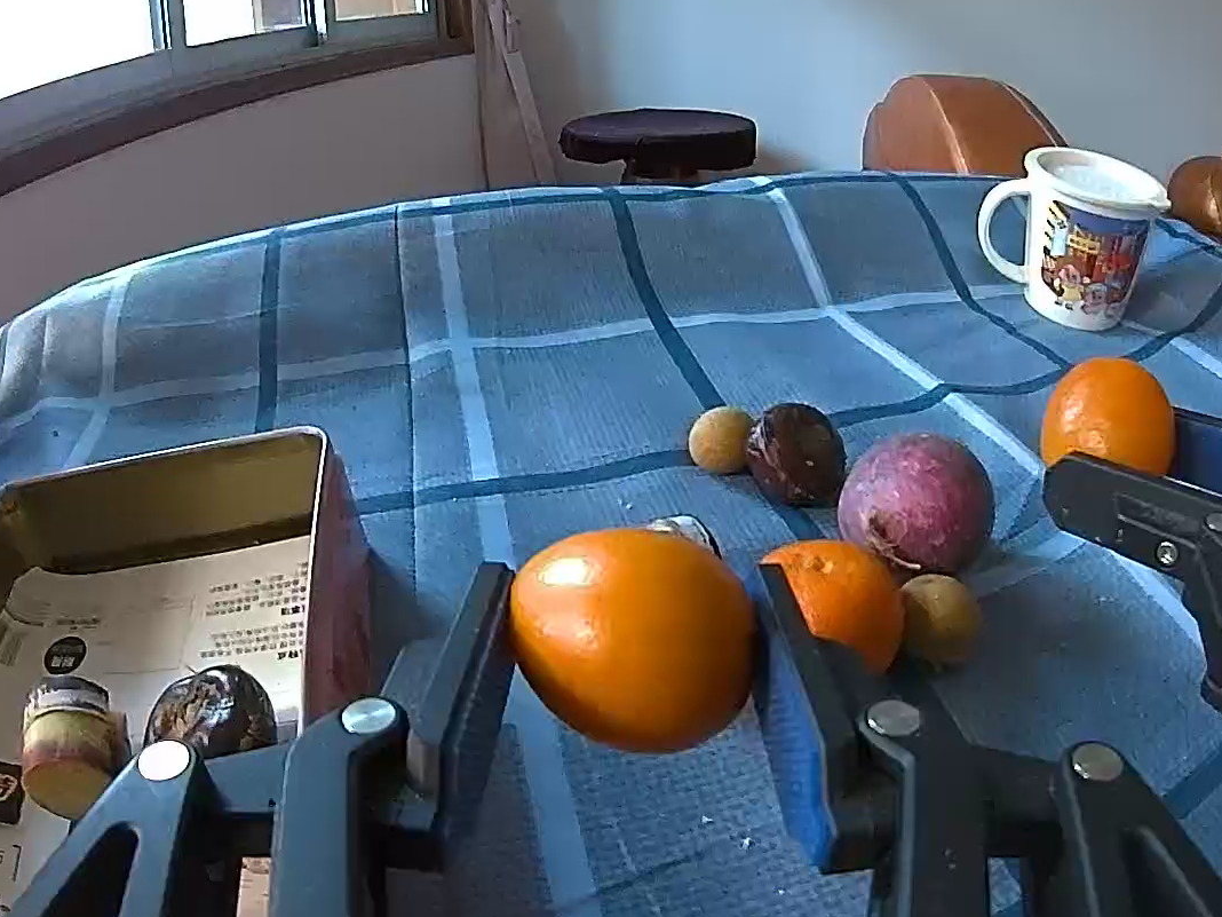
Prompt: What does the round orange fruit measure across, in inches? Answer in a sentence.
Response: The width across the round orange fruit works out to 1.4 inches.

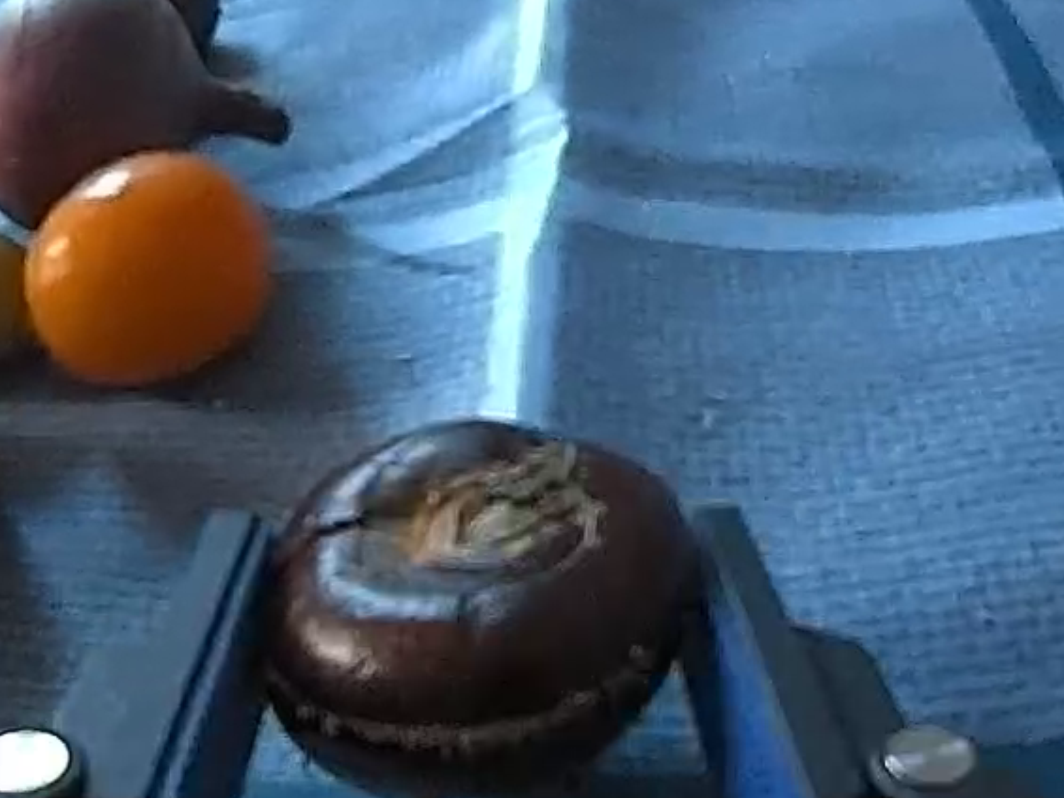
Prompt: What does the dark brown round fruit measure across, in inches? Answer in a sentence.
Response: The width across the dark brown round fruit works out to 1.7 inches.

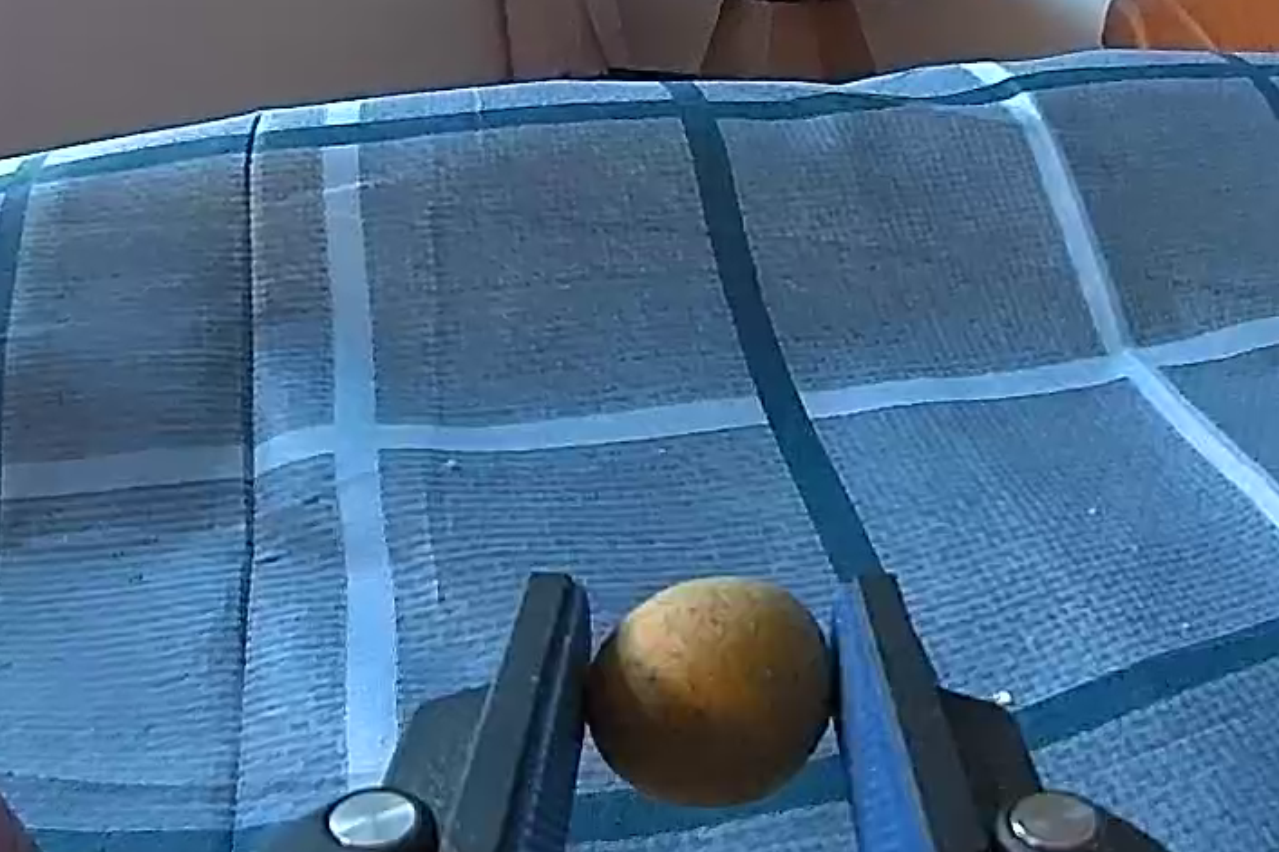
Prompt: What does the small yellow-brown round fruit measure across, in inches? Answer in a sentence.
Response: The width across the small yellow-brown round fruit works out to 1.1 inches.

